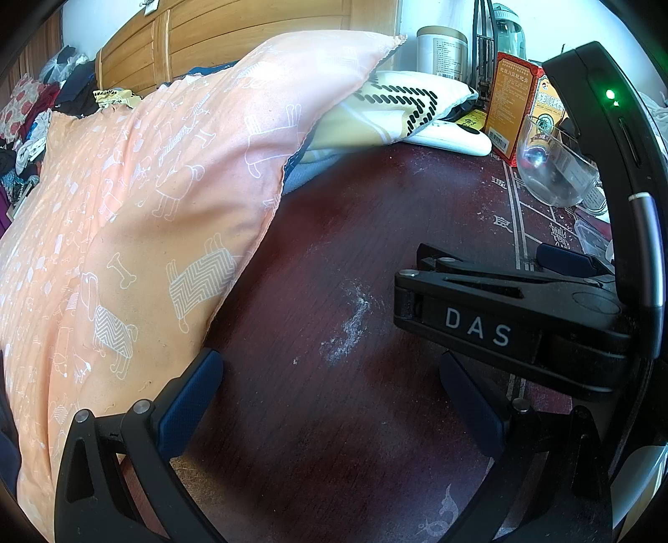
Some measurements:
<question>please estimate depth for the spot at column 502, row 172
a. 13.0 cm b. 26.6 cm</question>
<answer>b.</answer>
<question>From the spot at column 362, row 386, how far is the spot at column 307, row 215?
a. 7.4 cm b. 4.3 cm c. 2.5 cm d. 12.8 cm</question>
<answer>d.</answer>
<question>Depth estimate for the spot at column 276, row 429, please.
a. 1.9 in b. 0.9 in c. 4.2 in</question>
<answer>c.</answer>
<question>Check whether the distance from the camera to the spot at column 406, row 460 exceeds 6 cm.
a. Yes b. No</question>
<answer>a.</answer>
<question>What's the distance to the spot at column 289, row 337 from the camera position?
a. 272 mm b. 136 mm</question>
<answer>b.</answer>
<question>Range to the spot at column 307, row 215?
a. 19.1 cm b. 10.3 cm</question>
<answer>a.</answer>
